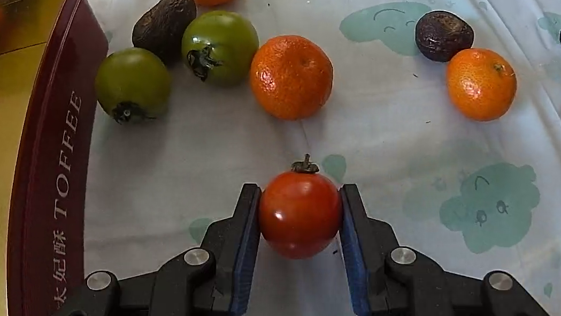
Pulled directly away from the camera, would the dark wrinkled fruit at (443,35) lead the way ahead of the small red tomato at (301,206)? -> Yes
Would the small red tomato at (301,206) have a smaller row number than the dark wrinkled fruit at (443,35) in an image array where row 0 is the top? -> No
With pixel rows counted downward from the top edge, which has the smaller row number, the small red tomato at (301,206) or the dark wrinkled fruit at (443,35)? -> The dark wrinkled fruit
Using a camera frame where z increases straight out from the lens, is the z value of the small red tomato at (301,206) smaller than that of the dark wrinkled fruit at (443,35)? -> Yes
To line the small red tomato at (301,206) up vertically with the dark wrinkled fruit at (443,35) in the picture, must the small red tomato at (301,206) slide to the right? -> Yes
